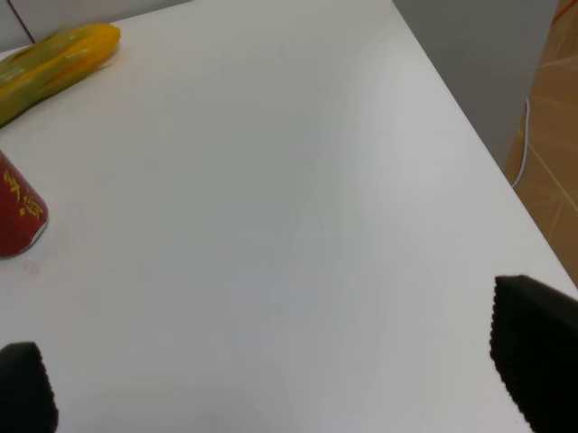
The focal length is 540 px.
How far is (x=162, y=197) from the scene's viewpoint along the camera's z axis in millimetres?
445

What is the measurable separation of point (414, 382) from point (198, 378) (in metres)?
0.131

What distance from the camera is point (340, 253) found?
0.390 meters

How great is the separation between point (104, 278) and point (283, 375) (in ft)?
0.502

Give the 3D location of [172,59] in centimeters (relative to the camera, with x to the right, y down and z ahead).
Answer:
(-12.0, -16.8, 57.5)

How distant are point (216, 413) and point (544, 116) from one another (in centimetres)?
154.7

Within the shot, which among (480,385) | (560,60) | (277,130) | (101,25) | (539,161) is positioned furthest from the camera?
(560,60)

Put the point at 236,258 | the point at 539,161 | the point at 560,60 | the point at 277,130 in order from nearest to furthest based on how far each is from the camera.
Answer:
the point at 236,258
the point at 277,130
the point at 539,161
the point at 560,60

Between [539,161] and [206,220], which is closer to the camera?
[206,220]

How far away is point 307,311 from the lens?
0.362m

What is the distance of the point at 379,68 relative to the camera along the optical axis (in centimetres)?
53.5

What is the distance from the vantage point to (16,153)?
495 millimetres

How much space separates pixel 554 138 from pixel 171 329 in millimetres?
1459

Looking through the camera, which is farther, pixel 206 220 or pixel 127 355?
pixel 206 220

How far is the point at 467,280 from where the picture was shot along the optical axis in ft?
1.199

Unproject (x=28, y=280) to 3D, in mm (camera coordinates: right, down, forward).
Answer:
(-188, 44, 400)

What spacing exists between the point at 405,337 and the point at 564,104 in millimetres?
1532

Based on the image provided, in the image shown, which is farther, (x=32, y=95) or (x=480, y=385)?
(x=32, y=95)

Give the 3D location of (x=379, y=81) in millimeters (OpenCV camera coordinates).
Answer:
(89, -132, 521)

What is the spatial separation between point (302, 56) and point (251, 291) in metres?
0.287

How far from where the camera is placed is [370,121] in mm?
484

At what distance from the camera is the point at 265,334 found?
354 millimetres

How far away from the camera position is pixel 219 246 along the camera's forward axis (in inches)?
15.94
